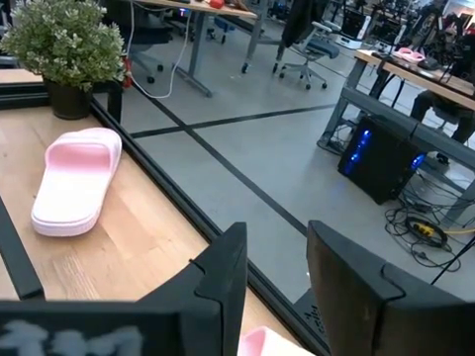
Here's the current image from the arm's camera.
[request] Does the pink slide located at (83, 152) measure less than 4 centimetres from side to side?
[reply] no
[request] Give the depth of the pink slide located at (83, 152) relative to the camera.
[reply] 48.1 centimetres
